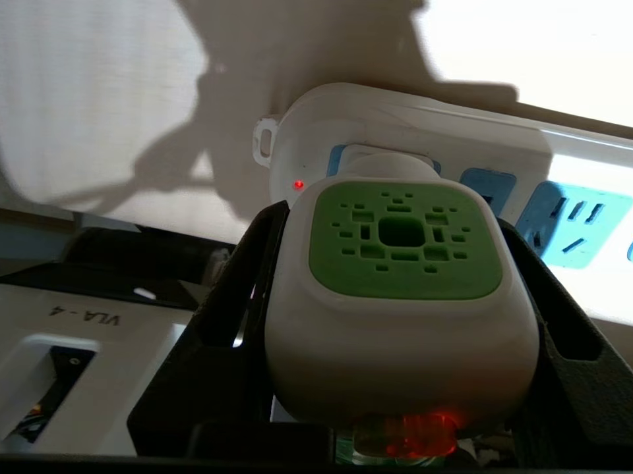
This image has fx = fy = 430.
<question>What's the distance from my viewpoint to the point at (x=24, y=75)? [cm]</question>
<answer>18.4 cm</answer>
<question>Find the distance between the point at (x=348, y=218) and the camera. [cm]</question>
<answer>8.8 cm</answer>
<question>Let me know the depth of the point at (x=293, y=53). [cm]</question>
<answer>16.5 cm</answer>
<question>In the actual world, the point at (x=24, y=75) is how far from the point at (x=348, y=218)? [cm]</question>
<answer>17.1 cm</answer>
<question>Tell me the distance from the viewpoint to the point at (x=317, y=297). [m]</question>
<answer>0.074 m</answer>
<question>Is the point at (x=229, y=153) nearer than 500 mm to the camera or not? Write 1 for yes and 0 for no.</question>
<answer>1</answer>
